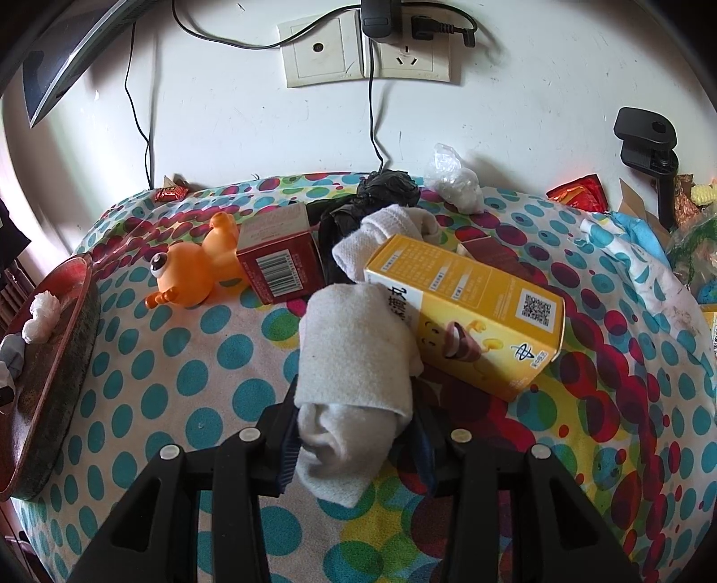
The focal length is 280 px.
What is the distance between the camera and the greyish white rolled sock at (x=354, y=368)? (Unit: cm) Roughly is fine. Leave out the unit.
=> 9
distance the red box at (x=280, y=258) and the plastic bag at (x=457, y=182)
(Unit: cm) Roughly is fine. Leave out the unit.
=> 17
Please tell me whether the yellow box at (x=475, y=305) or the spot at (x=421, y=173) is farther from the camera.
=> spot at (x=421, y=173)
How far does the plastic bag at (x=457, y=182) lie from the point of view of this shot? (Unit: cm) Roughly is fine. Leave out the unit.
=> 21
